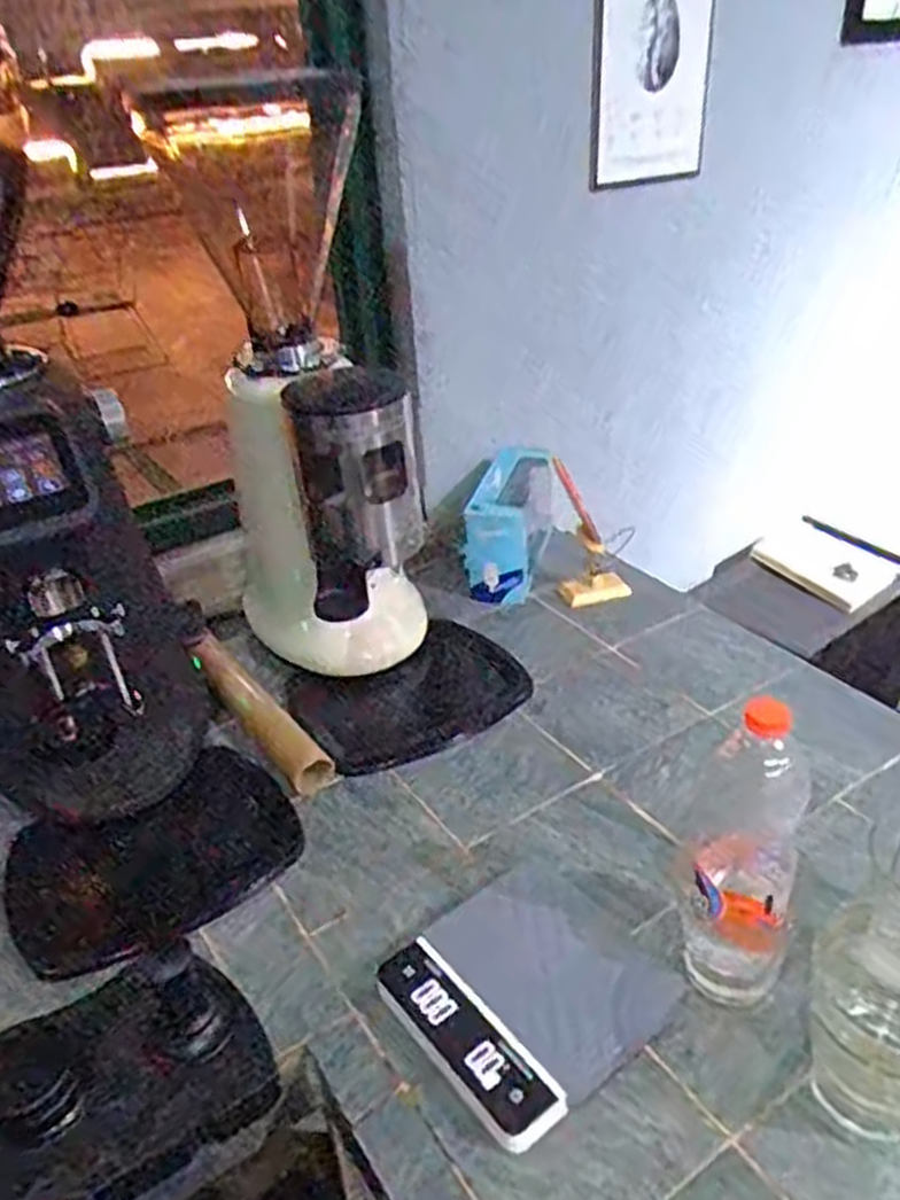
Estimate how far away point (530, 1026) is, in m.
0.62
